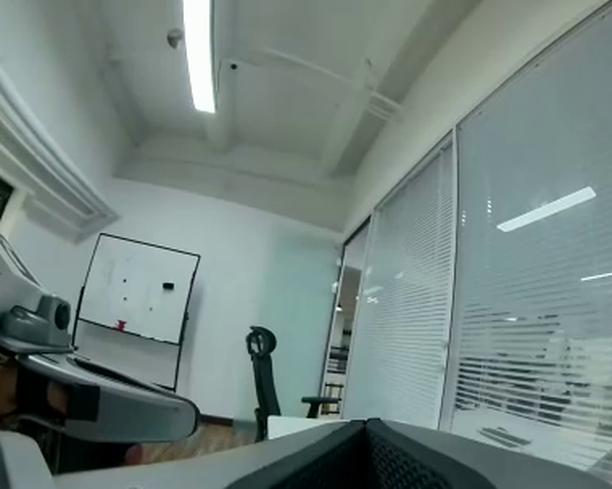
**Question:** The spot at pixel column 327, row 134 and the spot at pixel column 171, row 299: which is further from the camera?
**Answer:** The spot at pixel column 327, row 134

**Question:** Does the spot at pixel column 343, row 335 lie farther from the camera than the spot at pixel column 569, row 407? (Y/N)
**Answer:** Y

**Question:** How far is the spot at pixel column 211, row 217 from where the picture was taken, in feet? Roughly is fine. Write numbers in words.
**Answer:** Ten feet

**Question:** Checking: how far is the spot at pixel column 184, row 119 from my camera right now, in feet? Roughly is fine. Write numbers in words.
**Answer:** Ten feet

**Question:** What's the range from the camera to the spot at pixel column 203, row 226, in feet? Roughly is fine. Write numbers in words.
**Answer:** Ten feet

